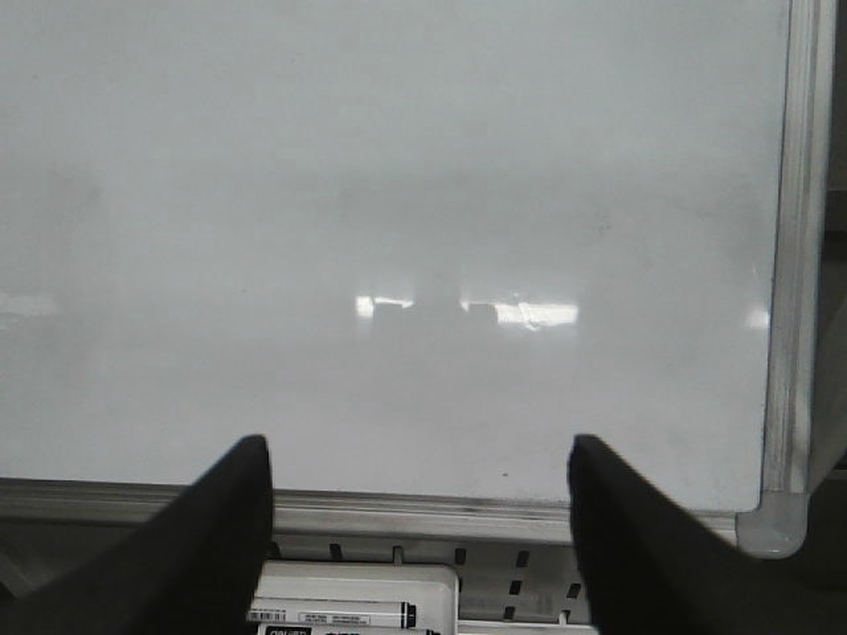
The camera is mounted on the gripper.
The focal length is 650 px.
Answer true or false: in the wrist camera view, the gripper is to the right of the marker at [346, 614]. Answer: true
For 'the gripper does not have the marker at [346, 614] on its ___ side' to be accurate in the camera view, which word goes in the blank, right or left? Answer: right
